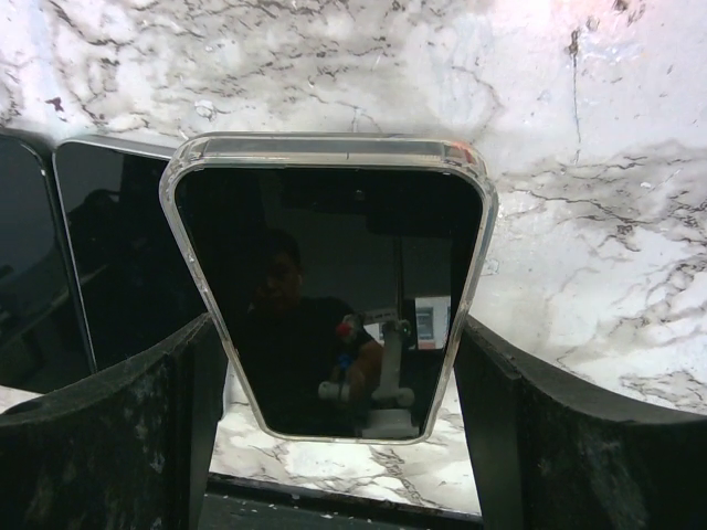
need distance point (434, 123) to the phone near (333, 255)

7.8 centimetres

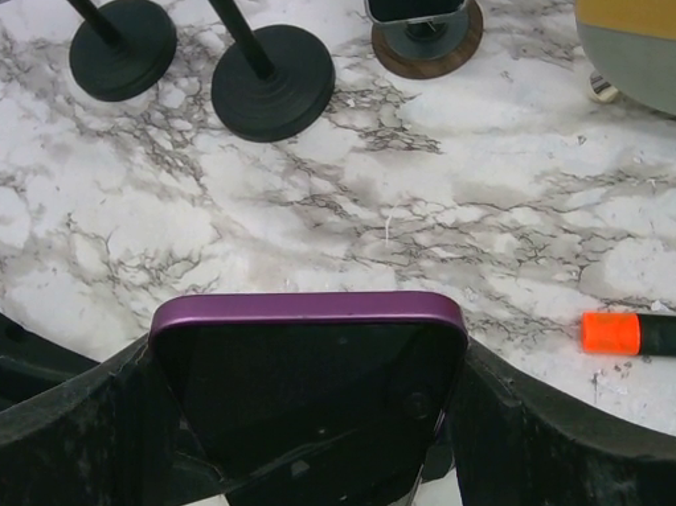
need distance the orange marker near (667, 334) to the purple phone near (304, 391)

29.7 centimetres

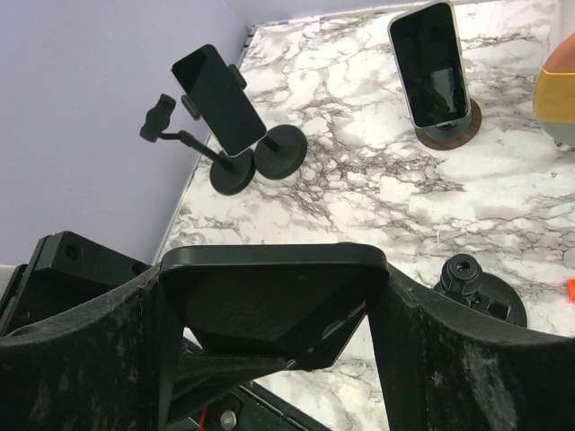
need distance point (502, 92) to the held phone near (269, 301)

54.7 centimetres

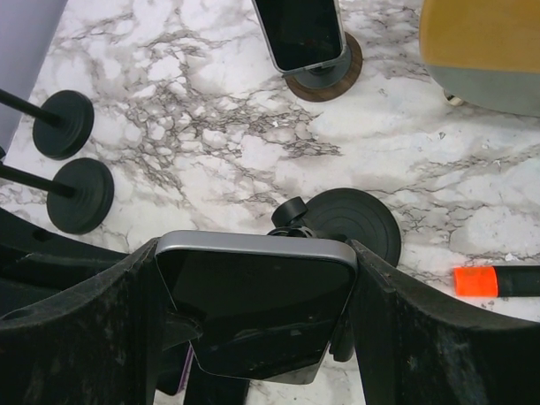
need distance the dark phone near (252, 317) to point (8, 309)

9.7 centimetres

